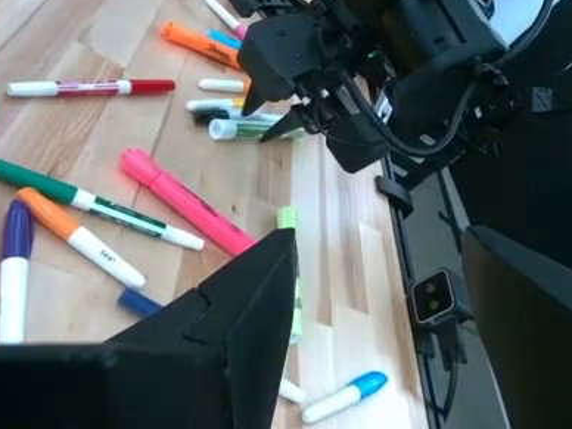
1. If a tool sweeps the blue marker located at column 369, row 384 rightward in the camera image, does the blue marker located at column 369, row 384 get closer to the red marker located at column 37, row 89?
no
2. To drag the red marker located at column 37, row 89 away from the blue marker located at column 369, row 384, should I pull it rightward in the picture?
no
